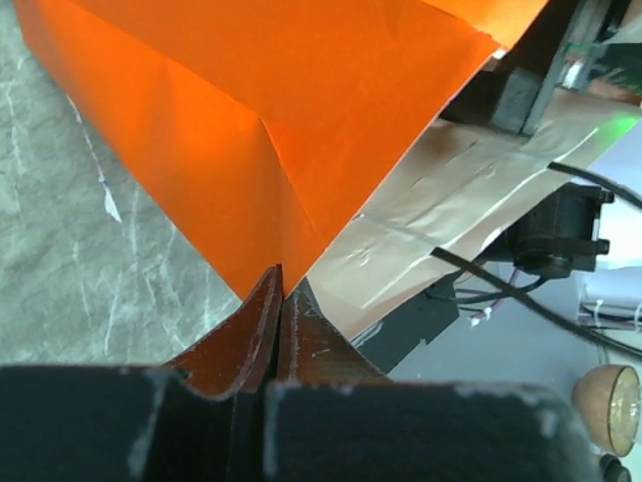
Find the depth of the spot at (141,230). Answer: About 33.5 centimeters from the camera.
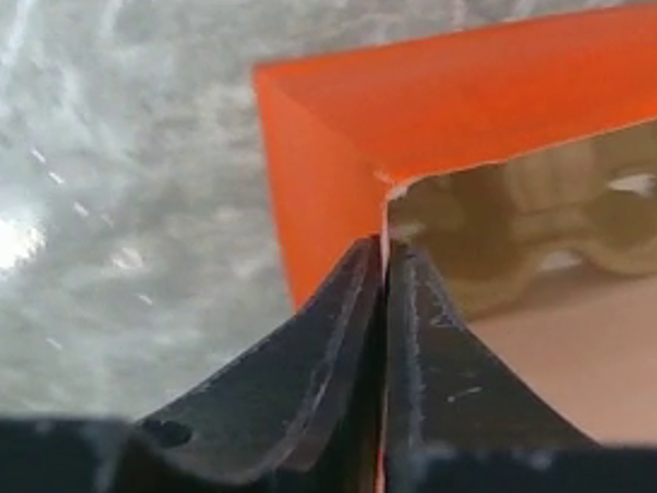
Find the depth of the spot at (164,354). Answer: About 40.4 centimeters from the camera.
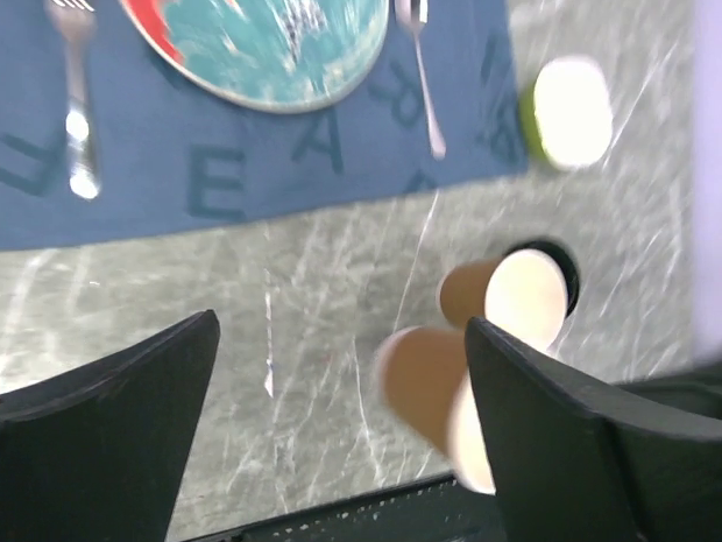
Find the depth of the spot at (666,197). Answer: About 60.7 centimeters from the camera.
